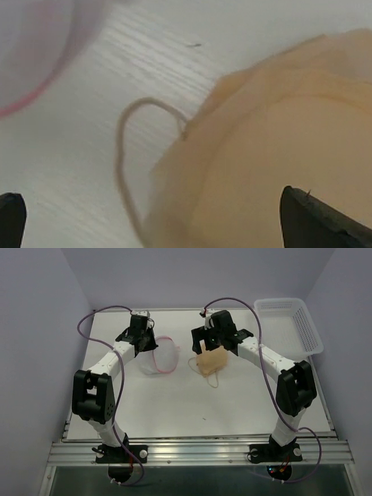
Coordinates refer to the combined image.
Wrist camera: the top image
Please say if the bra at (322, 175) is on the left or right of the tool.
right

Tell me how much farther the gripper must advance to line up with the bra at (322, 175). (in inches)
2.0in

